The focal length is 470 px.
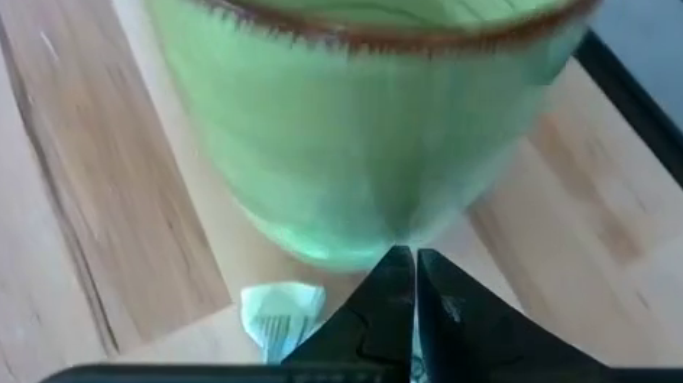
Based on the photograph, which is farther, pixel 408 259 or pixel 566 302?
pixel 566 302

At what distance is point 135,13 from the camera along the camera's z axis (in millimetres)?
207

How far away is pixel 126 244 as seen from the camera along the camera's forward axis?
6.35 inches

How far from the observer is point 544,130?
0.194 metres

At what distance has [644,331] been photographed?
15.8cm

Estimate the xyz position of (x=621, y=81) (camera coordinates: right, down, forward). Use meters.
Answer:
(0.132, -0.052, 0.210)

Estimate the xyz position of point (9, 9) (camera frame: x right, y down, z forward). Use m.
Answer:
(-0.137, -0.076, 0.203)

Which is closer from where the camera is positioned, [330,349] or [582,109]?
[330,349]

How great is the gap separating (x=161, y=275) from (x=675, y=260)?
18.8cm

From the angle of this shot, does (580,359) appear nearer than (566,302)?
Yes

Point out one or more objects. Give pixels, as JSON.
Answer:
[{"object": "green cup", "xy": [366, 80]}]

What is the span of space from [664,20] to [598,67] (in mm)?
1559

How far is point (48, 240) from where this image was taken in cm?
16.0

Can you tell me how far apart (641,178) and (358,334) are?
17.4 centimetres

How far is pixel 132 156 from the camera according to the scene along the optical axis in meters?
0.176

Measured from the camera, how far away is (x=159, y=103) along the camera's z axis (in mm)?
187

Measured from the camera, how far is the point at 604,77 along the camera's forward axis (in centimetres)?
21.0

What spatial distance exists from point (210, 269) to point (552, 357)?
0.123 m
